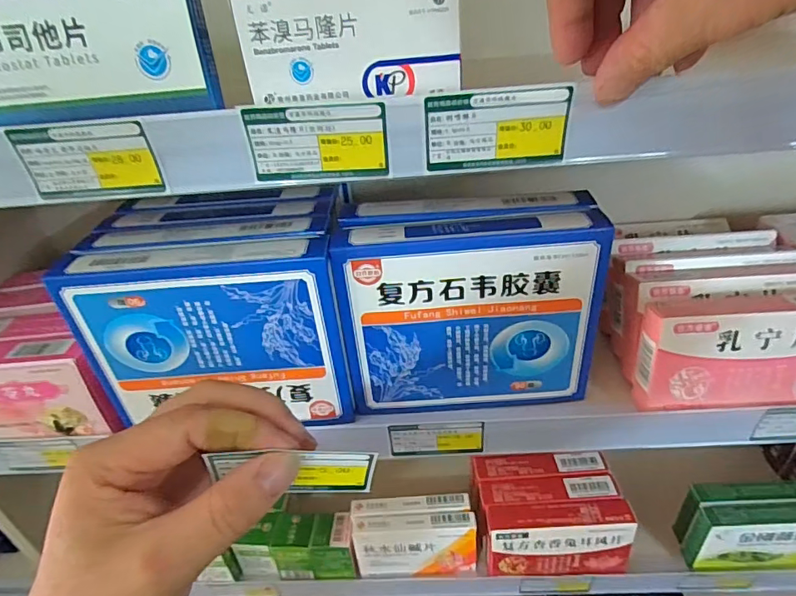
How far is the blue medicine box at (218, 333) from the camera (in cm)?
33.7
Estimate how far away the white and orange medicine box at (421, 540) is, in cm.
47.4
